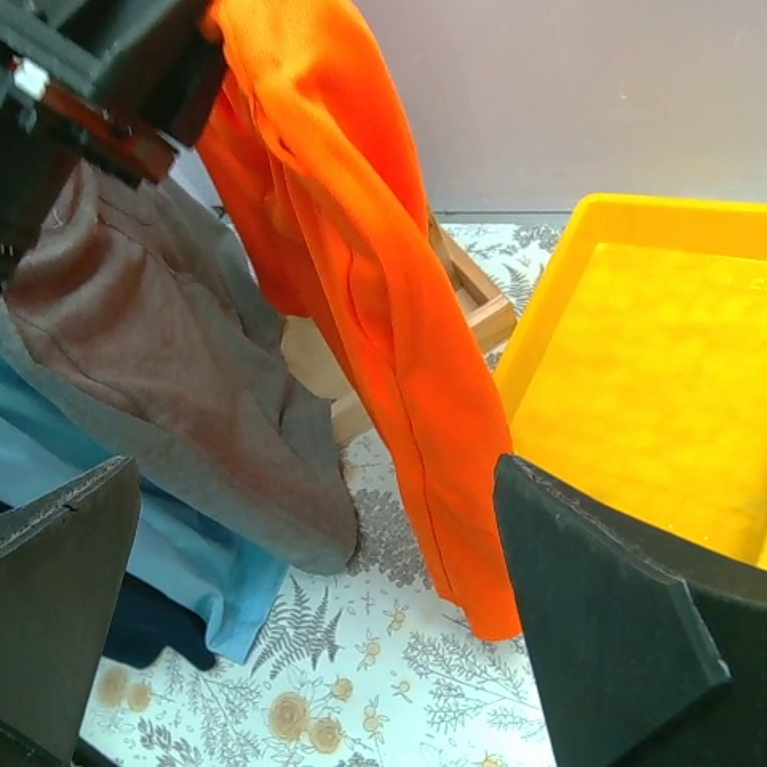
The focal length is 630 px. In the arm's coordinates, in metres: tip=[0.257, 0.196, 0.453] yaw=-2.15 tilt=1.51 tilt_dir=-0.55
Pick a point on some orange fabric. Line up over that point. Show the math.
Orange fabric: pixel (309, 152)
Going straight down, the gripper lands at: (577, 724)
Offset right in the picture ~ 0.005 m (measured parallel to the ground, though from here the point appears left of the landing spot)
Offset up in the picture ~ 0.102 m
Picture right, in the arm's axes = (cos(yaw), sin(yaw)) = (cos(-2.15), sin(-2.15)) = (-0.547, -0.837)
Picture up, in the arm's axes = (-sin(yaw), cos(yaw)) = (0.837, -0.547)
Move = offset right * picture right + offset up * picture up = 0.005 * (-0.547, -0.837) + 0.102 * (0.837, -0.547) = (0.083, -0.060) m
New position = tip + move = (0.257, 0.196) + (0.083, -0.060) = (0.340, 0.136) m
Distance to move = sqrt(0.083**2 + (-0.060)**2) = 0.102 m
Lined up already (within 0.02 m)? 0.102 >= 0.02, so no
